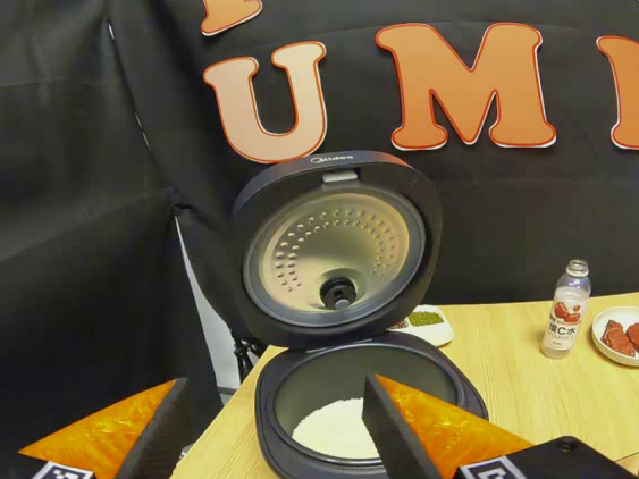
Measured in 3D, the distance from pixel [524, 351] to pixel [462, 437] is 59.0 cm.
In the real scene, pixel [240, 22] and pixel [82, 100] are separated by 46.3 cm, point to point.
The depth of pixel [317, 469] is 26.1 cm.
The depth of pixel [352, 303] is 42.7 cm.
